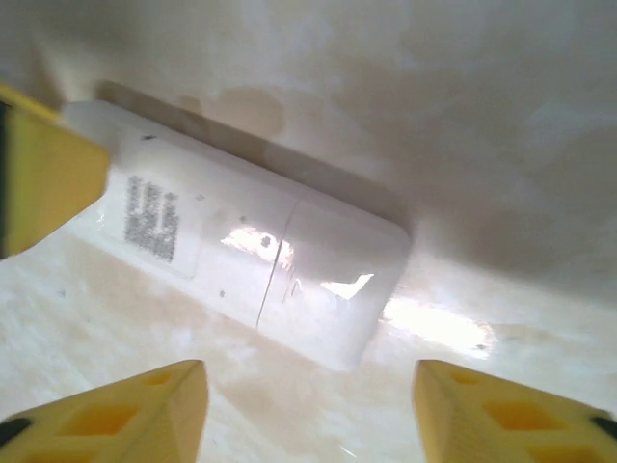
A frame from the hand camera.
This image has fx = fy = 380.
What is the full left/right, up/down, forward/back move of the jaws toward the white remote control? -> 19 millimetres to the left, then 13 millimetres up, then 35 millimetres forward
